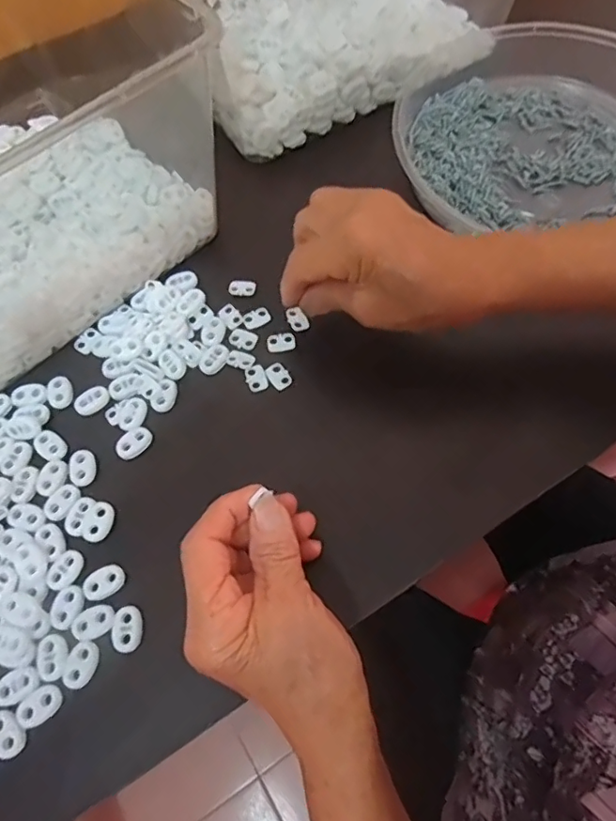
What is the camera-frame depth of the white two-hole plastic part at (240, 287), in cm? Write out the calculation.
Edges: (228, 287), (256, 289)
Actual size parallel to the image plane ≈ 2.0 cm
Apparent size = √((256 − 228)² + (289 − 287)²) = 28 px
Focal length ≈ 530 px
Depth = focal length × actual size ÷ apparent size = 530 × 2.0 ÷ 28 = 37.9 cm
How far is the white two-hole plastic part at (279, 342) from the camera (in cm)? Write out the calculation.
Edges: (266, 342), (295, 342)
Actual size parallel to the image plane ≈ 2.0 cm
Apparent size = 295 − 266 = 29 px
Depth = focal length × actual size ÷ apparent size = 530 × 2.0 ÷ 29 = 36.6 cm
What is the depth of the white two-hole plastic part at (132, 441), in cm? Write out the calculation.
Edges: (118, 457), (148, 429)
Actual size parallel to the image plane ≈ 2.5 cm
Apparent size = √((148 − 118)² + (457 − 429)²) = 41 px
Depth = focal length × actual size ÷ apparent size = 530 × 2.5 ÷ 41 = 32.3 cm
